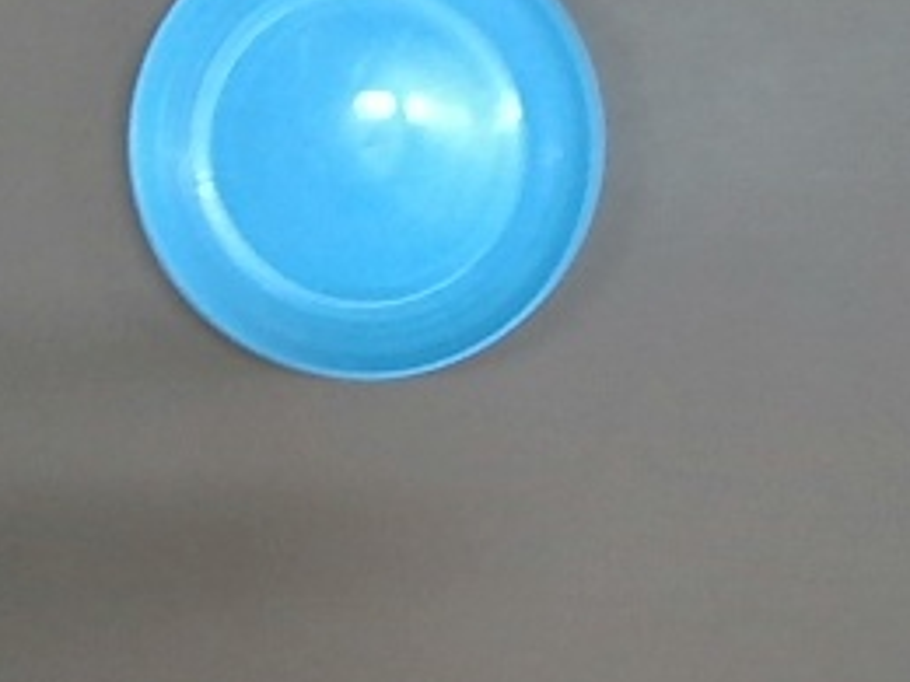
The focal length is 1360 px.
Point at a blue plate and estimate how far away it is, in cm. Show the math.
Position in the image: (365, 120)
Edge pixels: (131, 141), (603, 141)
Size in pixels = 603 - 131 = 472 px
True size ≈ 20.0 cm
Depth = focal length * true size / size in pixels = 1360 * 20.0 / 472 = 57.6 cm
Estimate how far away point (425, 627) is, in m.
0.607
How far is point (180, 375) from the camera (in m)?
0.598
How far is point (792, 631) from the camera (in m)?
0.609
